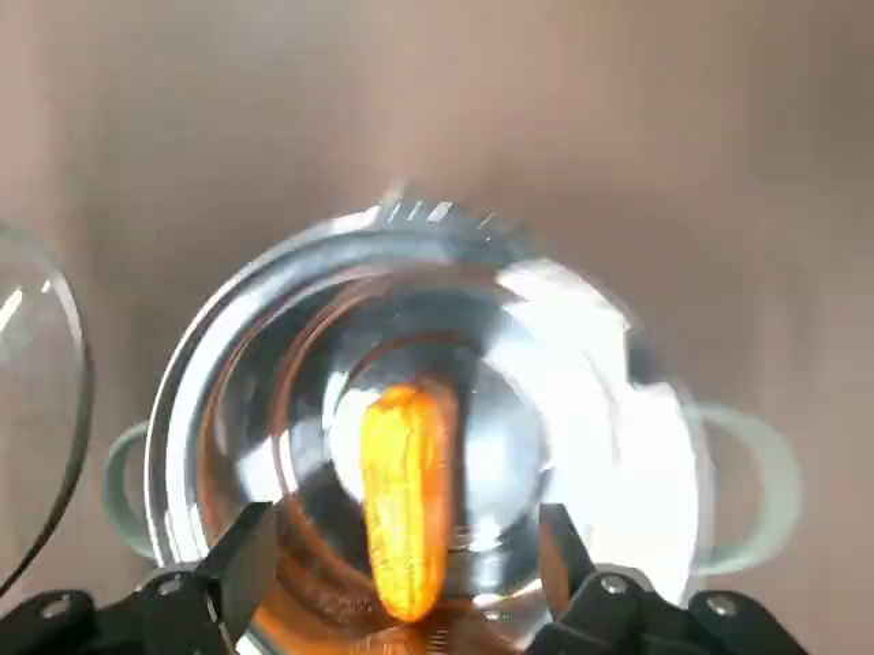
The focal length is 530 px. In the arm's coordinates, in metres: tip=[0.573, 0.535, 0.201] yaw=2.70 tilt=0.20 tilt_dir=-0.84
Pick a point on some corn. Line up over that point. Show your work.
Corn: at (404, 500)
Where the gripper would land: (475, 408)
Gap right in the image: about -0.030 m
Gap up in the image: about -0.037 m
Image right, in the arm's axes = (cos(yaw), sin(yaw)) = (cos(2.70), sin(2.70)) = (-0.904, 0.427)
Image up, in the arm's axes = (-sin(yaw), cos(yaw)) = (-0.427, -0.904)
Move = gap right * image right + gap up * image up = -0.030 * (-0.904, 0.427) + (-0.037) * (-0.427, -0.904) = (0.043, 0.021) m
Goal = tip + move = (0.573, 0.535) + (0.043, 0.021) = (0.616, 0.556) m
Length of the move = sqrt(0.043^2 + 0.021^2) = 0.048 m
Lined up before the move (within 0.02 m)? 0.048 >= 0.02, so no
